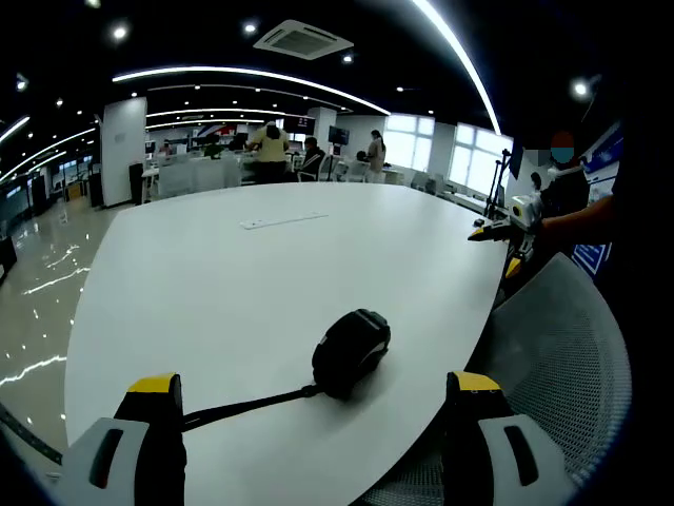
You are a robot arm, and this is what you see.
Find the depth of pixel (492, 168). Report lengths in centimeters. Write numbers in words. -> Three hundred ninety-six centimetres.
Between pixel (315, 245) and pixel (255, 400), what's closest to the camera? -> Pixel (255, 400).
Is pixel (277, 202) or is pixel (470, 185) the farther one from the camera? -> Pixel (470, 185).
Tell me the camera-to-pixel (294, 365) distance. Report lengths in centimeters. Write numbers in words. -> Twenty-five centimetres.
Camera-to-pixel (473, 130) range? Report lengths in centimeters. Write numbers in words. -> Four hundred centimetres.
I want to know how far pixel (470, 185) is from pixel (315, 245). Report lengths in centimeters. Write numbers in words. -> Five hundred eighty-five centimetres.
